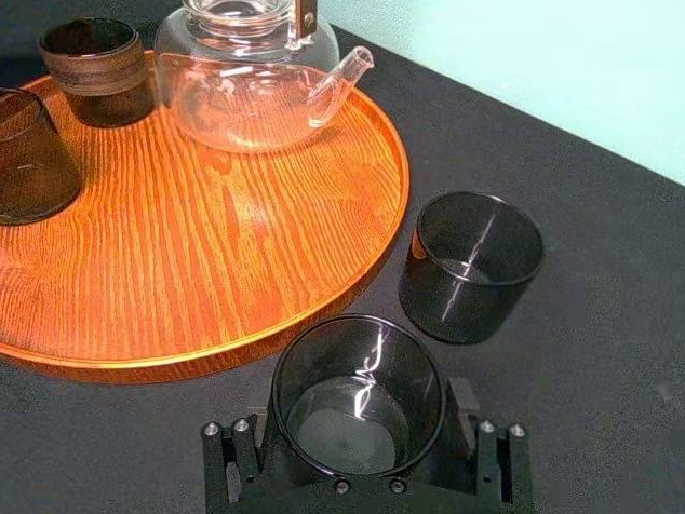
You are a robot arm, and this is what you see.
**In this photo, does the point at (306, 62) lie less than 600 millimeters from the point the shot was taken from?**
yes

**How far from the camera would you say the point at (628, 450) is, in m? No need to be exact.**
About 0.20 meters.

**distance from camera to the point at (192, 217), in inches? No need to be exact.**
About 11 inches from the camera.

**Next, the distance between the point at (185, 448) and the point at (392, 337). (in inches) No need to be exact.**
That's roughly 4 inches.

